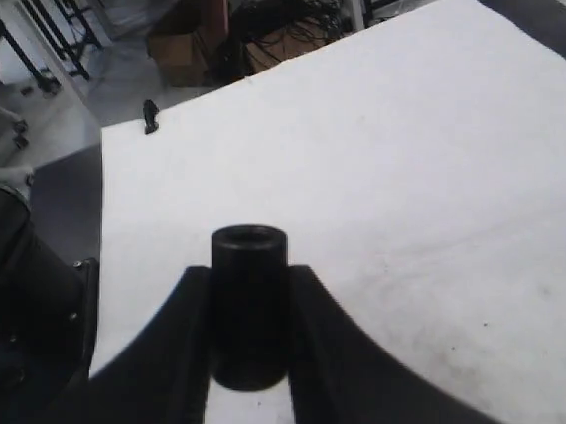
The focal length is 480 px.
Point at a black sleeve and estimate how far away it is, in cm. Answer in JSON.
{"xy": [248, 297], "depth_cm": 10.3}
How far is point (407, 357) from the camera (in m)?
0.38
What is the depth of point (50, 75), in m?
2.85
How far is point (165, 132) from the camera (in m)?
0.73
